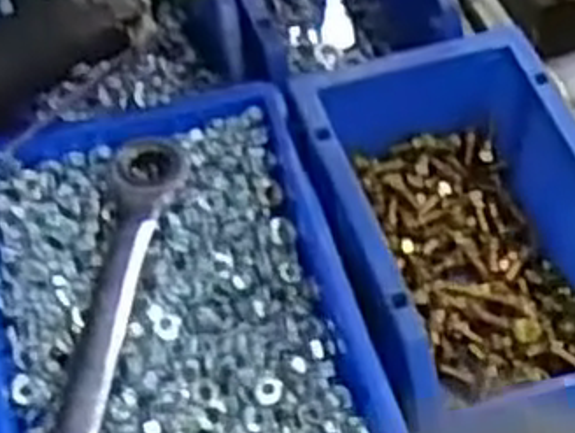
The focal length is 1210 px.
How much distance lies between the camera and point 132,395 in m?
0.468

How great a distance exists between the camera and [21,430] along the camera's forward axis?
1.498 ft

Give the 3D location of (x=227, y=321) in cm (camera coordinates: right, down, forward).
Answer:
(-2.5, 4.3, 49.8)

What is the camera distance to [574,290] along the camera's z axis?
0.530 meters

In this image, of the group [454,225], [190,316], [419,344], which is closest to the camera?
[419,344]

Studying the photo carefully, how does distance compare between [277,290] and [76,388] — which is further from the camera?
[277,290]

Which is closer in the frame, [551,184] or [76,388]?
[76,388]

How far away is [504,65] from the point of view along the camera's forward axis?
1.785ft

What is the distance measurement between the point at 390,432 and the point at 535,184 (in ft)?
0.520

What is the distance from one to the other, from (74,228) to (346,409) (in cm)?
14.5

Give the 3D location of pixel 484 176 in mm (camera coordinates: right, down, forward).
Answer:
(94, -19, 569)

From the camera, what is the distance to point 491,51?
1.806ft

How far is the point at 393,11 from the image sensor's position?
0.632m

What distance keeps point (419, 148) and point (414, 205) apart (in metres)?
0.031

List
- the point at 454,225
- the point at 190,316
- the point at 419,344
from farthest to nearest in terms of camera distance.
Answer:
the point at 454,225, the point at 190,316, the point at 419,344

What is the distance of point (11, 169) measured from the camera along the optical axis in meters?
0.525

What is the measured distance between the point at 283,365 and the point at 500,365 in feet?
0.323

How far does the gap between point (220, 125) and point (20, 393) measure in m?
0.148

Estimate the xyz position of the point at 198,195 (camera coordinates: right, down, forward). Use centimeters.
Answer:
(-3.8, -0.9, 52.6)

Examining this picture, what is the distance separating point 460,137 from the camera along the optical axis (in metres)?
0.573

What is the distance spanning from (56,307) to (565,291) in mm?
219

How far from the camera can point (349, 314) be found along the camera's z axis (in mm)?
477
